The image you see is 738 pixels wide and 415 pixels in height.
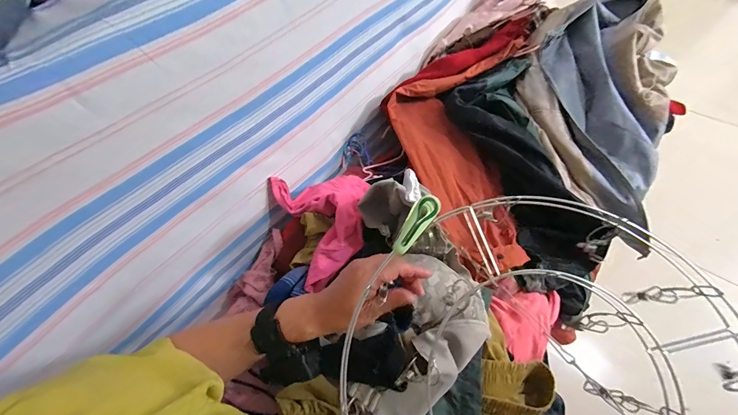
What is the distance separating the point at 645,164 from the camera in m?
0.718

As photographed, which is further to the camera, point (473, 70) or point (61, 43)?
point (473, 70)

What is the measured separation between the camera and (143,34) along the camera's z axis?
14.56 inches

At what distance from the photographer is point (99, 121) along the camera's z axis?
0.371 metres

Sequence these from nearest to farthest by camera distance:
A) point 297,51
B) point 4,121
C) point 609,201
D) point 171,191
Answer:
point 4,121, point 171,191, point 297,51, point 609,201

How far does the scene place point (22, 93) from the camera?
12.47 inches

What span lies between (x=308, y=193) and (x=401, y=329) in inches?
13.67

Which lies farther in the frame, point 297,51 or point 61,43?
point 297,51

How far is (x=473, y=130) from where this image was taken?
0.669 metres

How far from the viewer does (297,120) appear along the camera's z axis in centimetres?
61.1

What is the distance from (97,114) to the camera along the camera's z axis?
1.203 ft

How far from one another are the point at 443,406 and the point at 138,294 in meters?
0.493

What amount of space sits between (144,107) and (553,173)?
691 millimetres

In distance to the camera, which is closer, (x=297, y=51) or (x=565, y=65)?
(x=297, y=51)

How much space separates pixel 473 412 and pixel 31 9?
0.798 meters

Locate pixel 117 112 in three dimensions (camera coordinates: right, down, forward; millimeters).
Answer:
(-300, -113, 380)

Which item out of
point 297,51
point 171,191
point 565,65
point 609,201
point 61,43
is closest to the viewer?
point 61,43

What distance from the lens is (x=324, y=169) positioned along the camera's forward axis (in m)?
0.739

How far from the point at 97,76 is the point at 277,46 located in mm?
241

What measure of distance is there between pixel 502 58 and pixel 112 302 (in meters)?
0.909

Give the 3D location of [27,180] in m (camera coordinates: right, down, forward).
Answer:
(-0.366, -0.029, 0.341)

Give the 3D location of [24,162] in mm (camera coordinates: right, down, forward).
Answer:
(-360, -47, 333)

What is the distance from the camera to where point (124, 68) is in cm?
36.9
